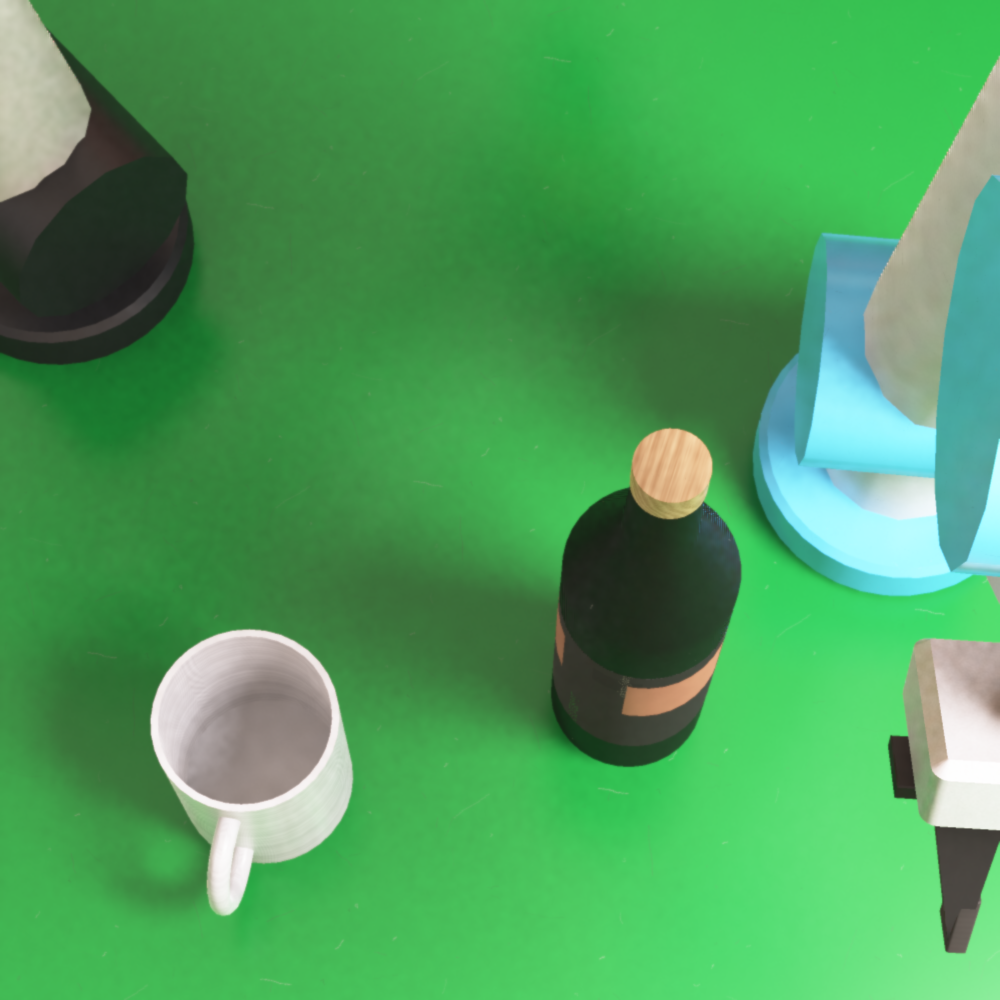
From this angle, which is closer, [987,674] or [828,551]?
[987,674]

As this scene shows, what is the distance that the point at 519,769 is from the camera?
110.8 centimetres

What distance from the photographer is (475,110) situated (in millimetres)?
1244

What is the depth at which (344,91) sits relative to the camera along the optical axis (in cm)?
124.8

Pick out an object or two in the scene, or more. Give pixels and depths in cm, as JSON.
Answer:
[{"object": "mug", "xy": [252, 750], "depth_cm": 110.7}]

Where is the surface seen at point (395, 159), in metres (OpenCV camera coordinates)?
(-0.057, -0.187, 1.232)

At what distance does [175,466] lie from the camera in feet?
3.824

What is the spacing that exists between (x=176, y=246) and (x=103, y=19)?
173mm

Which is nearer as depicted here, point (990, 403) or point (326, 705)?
point (990, 403)

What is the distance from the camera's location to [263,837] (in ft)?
3.411

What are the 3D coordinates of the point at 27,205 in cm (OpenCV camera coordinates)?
(-22.4, -13.9, 106.3)

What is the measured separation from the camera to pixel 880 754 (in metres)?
1.111

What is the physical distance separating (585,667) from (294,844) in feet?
0.594

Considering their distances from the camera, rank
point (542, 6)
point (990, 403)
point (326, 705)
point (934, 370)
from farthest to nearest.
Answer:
point (542, 6) → point (326, 705) → point (934, 370) → point (990, 403)

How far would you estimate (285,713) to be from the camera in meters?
1.113

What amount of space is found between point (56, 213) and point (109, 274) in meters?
0.084

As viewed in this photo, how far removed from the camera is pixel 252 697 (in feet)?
3.638

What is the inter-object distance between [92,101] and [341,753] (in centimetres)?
33.9
